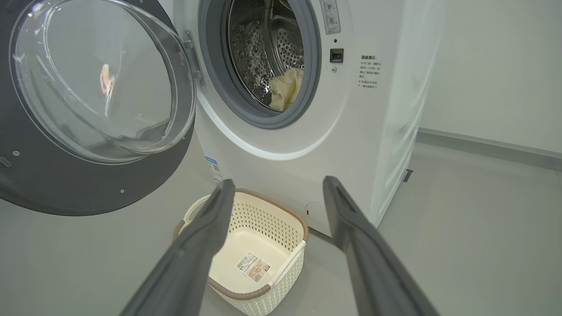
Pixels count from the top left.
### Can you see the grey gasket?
yes

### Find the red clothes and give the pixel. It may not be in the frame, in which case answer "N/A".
N/A

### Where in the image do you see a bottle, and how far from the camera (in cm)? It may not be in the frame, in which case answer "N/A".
N/A

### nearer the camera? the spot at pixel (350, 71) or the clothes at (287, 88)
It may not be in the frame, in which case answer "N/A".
spot at pixel (350, 71)

